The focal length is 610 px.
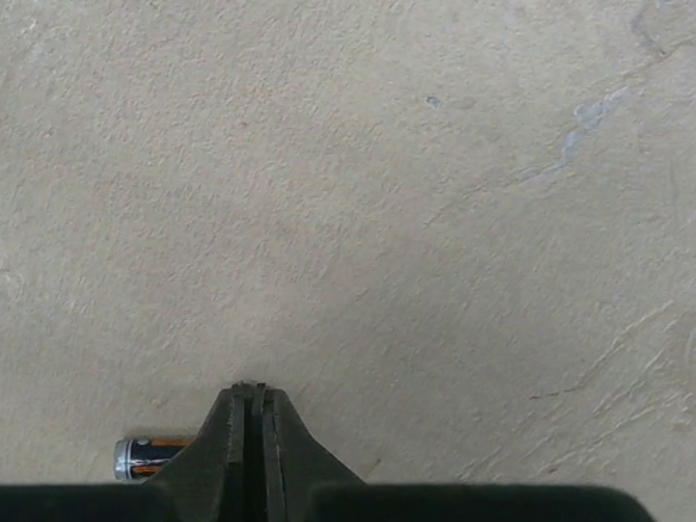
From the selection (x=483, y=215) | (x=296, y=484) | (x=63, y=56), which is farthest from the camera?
(x=483, y=215)

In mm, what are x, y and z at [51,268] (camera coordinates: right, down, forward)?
(-70, 2, 135)

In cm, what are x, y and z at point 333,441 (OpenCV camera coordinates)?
(-0.4, 4.7, 15.6)

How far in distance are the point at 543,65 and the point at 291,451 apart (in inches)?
3.99

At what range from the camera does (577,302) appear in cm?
15.8

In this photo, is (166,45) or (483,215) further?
(483,215)

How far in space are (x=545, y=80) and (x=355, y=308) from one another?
0.218 ft

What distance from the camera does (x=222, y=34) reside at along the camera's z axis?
0.13 m

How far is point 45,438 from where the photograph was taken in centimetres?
14.4

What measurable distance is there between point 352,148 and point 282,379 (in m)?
0.06

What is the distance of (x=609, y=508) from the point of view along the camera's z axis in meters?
0.04

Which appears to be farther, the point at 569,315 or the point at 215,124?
the point at 569,315

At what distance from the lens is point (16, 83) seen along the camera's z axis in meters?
0.12

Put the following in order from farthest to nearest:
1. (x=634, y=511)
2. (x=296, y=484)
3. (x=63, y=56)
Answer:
1. (x=63, y=56)
2. (x=296, y=484)
3. (x=634, y=511)

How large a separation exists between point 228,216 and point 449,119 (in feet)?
0.18

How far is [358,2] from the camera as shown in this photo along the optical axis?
0.438 feet

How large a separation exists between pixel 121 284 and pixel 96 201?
0.066 ft

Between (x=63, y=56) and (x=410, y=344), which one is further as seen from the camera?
(x=410, y=344)

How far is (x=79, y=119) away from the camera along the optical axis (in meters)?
0.13

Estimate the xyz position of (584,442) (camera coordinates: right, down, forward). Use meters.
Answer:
(0.061, 0.048, 0.168)

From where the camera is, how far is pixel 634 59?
0.15 metres

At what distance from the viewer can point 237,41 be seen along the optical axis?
0.13m

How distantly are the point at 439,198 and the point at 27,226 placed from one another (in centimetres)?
9.6
